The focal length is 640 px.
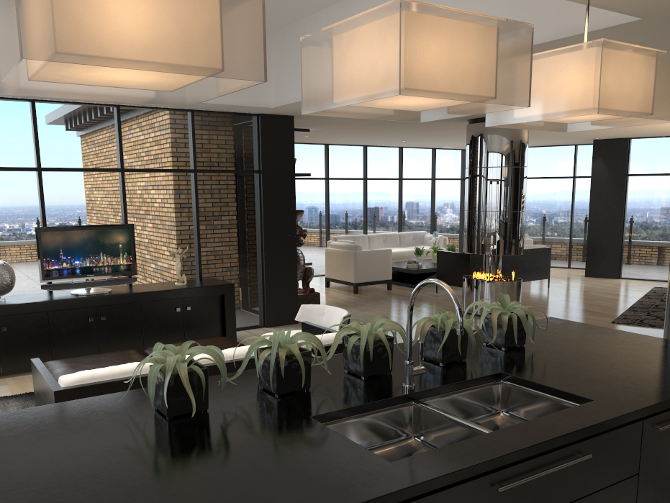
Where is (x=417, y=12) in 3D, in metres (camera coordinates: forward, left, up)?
(1.83, -0.23, 0.66)

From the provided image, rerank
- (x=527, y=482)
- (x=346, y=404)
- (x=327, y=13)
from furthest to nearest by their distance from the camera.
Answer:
(x=327, y=13)
(x=346, y=404)
(x=527, y=482)

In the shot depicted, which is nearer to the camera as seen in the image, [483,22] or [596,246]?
[483,22]

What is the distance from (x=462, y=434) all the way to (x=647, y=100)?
1464 mm

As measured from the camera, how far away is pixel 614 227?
12.6 metres

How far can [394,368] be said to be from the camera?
2545mm

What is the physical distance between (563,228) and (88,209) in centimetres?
1075

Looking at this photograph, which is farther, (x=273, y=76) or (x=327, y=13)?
(x=273, y=76)

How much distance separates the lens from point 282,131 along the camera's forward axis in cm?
830

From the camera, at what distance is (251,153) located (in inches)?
323

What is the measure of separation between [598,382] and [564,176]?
12.8m

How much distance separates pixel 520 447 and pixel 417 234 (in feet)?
42.2

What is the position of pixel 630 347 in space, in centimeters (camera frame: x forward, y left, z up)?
(285, -135, -44)

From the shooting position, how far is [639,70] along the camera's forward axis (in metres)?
2.42

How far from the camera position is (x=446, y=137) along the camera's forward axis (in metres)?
11.9

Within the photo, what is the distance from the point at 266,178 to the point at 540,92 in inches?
235

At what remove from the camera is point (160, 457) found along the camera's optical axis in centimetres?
170

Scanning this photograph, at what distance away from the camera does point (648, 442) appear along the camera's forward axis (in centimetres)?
208

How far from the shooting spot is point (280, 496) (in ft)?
4.79

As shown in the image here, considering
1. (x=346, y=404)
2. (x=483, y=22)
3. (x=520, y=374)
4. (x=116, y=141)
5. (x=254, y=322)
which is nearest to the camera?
(x=483, y=22)

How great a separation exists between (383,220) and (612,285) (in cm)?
502

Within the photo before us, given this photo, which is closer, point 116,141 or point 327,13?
point 327,13

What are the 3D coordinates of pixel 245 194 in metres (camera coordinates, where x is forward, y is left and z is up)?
(8.19, 1.14, 0.71)
